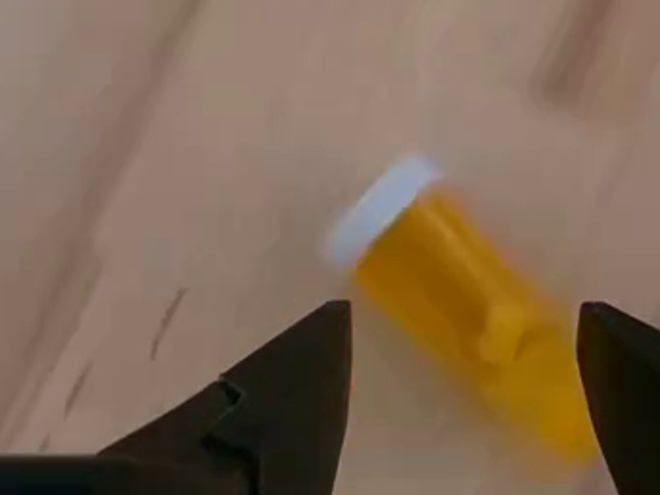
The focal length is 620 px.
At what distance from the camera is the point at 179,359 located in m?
0.130

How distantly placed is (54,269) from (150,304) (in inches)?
0.79

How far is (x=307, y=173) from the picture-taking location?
13.0cm

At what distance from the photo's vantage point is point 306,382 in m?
0.076

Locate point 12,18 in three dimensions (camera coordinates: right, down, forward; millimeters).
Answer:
(-65, -47, 134)

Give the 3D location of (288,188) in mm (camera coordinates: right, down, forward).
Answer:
(-8, -12, 130)

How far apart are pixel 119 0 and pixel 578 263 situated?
4.39 inches

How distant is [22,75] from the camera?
133 millimetres

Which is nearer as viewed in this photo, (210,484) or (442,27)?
(210,484)

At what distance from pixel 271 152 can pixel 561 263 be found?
0.066 metres

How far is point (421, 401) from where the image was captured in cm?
12.8

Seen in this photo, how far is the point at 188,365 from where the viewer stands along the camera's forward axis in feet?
0.426

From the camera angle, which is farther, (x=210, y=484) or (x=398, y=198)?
(x=398, y=198)

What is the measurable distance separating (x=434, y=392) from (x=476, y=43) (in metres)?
0.075

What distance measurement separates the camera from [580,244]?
127mm

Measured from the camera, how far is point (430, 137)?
0.129 m

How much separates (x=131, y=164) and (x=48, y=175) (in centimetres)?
1.6

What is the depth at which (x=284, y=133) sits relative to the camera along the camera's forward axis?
0.131 m

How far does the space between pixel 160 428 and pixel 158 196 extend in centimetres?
7.4

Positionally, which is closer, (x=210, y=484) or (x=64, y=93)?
(x=210, y=484)

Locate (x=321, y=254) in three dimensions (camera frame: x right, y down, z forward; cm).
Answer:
(-0.1, 0.1, 12.9)
